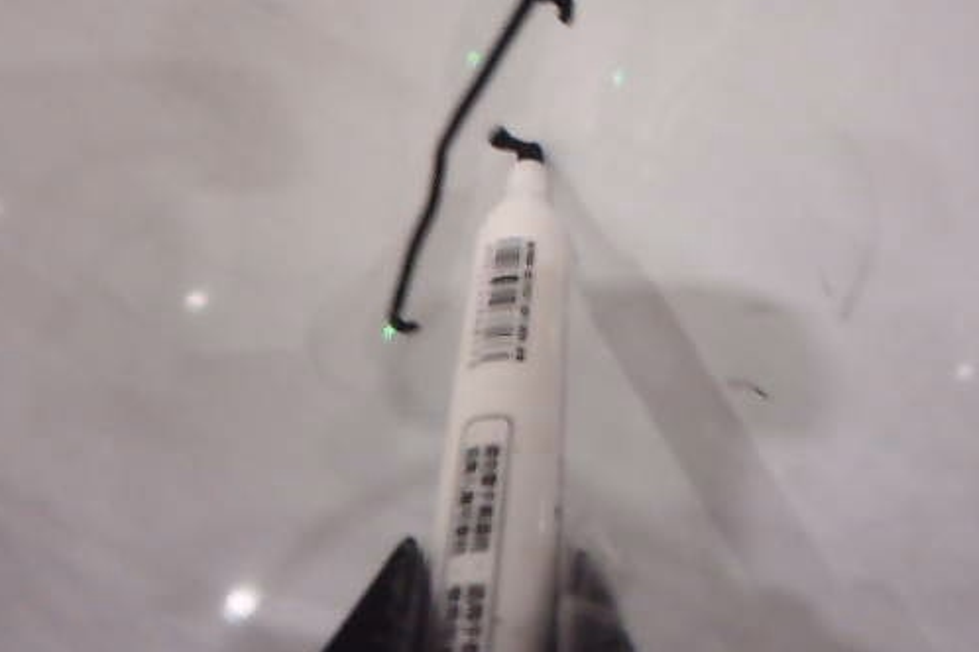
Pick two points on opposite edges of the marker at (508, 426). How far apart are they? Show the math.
True size ≈ 1.4 cm
Endpoints: (448, 421), (562, 431)
Size in the image = √((562 - 448)² + (431 - 421)²) = 114 px
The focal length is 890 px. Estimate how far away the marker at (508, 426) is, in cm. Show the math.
Distance from the camera = focal length × true size / size in the image = 890 × 1.4 / 114 = 10.9 cm
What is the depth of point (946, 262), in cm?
14.5
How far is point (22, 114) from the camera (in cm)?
20.0
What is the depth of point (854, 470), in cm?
16.0
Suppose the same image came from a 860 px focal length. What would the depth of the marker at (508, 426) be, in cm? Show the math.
Distance from the camera = focal length × true size / size in the image = 860 × 1.4 / 114 = 10.6 cm
